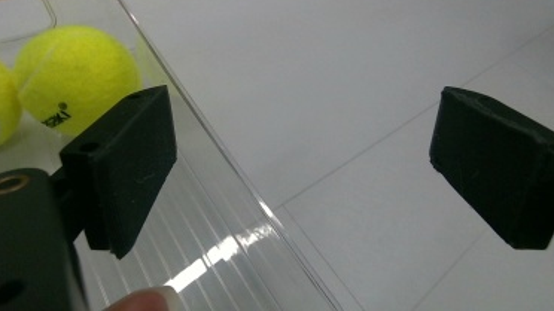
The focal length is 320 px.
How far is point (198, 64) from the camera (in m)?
0.273
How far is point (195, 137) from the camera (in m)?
0.227
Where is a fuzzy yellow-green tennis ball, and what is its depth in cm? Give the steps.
Pixel: (75, 70)
Edges: (25, 108), (117, 40)
Span in pixels = √((117 − 25)² + (108 − 40)²) = 114 px
Real span ≈ 6.1 cm
Distance = focal length × real span / span in pixels = 320 × 6.1 / 114 = 17.1 cm
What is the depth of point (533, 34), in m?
0.385
